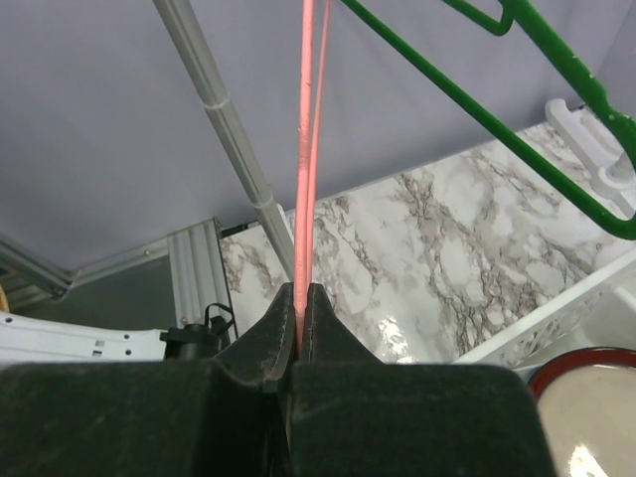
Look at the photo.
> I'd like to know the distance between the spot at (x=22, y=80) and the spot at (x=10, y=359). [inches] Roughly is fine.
about 12 in
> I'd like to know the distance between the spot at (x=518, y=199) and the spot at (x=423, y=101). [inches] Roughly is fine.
about 9 in
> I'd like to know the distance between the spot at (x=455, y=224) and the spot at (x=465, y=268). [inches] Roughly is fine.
about 3 in
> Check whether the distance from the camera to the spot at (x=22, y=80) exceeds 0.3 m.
yes
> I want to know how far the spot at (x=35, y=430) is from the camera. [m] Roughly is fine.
about 0.03 m
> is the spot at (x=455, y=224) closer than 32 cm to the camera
no
